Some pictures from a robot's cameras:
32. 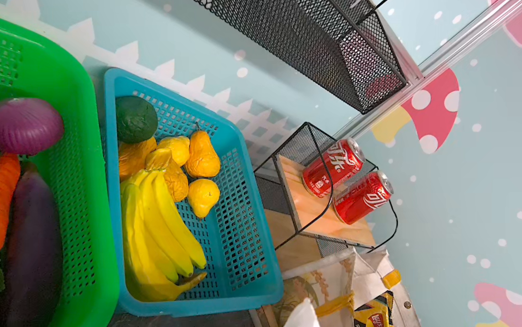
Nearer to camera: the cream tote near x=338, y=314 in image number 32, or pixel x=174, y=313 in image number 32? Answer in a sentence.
It looks like pixel x=174, y=313 in image number 32 is nearer.

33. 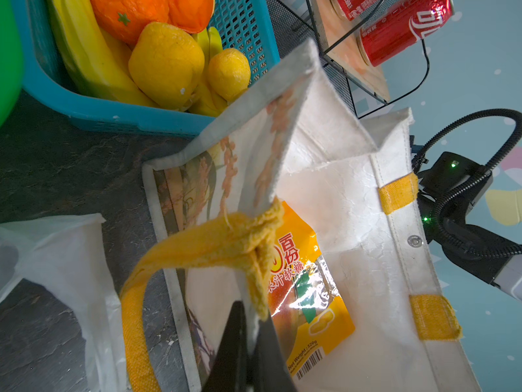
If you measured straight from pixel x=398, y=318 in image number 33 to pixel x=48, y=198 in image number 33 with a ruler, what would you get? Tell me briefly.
Somewhere around 35.3 cm.

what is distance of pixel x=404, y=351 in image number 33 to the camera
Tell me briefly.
Maybe 23.6 cm.

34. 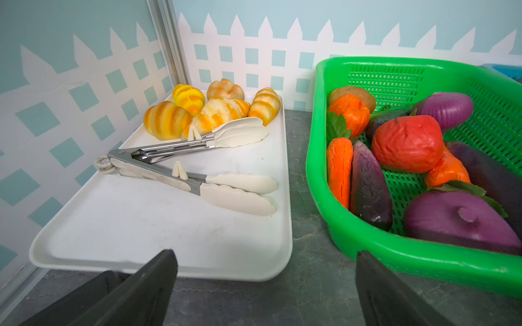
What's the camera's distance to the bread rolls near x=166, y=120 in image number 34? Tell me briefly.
Maybe 30.8 cm.

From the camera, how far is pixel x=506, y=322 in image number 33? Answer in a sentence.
It's roughly 50.7 cm from the lens.

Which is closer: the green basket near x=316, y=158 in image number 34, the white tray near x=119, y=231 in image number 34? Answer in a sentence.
It's the green basket.

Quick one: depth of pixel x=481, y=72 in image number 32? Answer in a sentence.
It's roughly 69.6 cm from the lens.

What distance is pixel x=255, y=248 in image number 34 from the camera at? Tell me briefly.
Maybe 19.6 cm.

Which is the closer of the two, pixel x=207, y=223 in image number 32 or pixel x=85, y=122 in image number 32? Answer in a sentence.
I'd say pixel x=85, y=122 in image number 32.

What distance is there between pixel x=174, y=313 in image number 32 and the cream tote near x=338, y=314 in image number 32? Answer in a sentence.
It's about 21.5 cm.

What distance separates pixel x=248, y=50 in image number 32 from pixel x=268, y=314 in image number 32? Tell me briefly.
Looks like 44.3 cm.

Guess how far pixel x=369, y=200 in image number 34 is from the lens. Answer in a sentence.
I'd estimate 19.2 cm.

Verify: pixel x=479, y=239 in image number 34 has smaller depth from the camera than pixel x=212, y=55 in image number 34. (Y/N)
Y

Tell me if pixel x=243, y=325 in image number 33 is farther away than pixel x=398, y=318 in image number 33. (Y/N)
N

